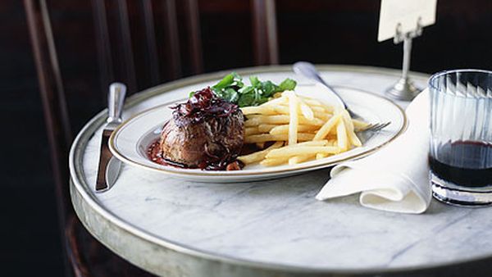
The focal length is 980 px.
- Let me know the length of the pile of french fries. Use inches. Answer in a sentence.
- Judging from the image, the pile of french fries is about 4 inches long.
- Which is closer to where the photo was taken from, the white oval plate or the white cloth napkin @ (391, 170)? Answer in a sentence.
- In this photo, of the white oval plate and the white cloth napkin @ (391, 170), the one closer to the camera is the white cloth napkin.
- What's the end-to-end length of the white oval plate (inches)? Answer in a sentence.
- End to end, the white oval plate spans about 11 inches.
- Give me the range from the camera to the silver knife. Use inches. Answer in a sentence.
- The distance from the camera to the silver knife is 37 inches.
